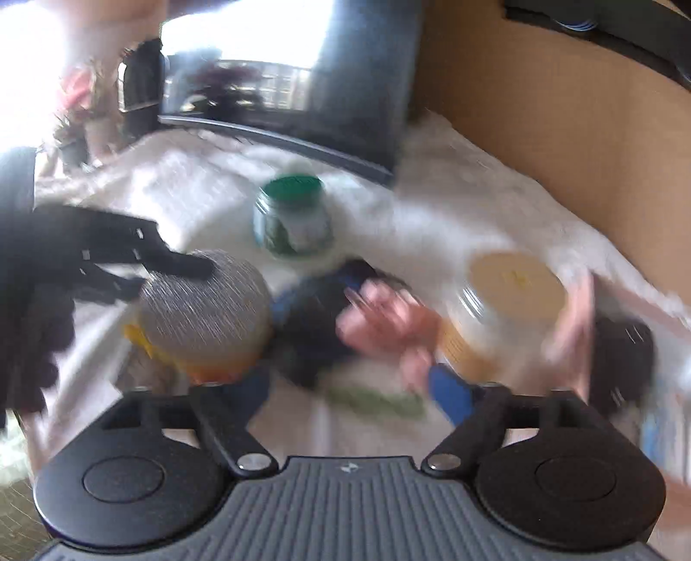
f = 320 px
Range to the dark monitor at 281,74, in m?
0.350 m
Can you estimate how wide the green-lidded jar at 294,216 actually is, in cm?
8.1 cm
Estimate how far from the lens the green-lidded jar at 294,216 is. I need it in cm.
30.6 cm
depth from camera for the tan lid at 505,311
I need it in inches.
6.4 in
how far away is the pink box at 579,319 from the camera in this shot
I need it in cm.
21.9 cm
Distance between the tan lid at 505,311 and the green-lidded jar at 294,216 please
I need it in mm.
218 mm
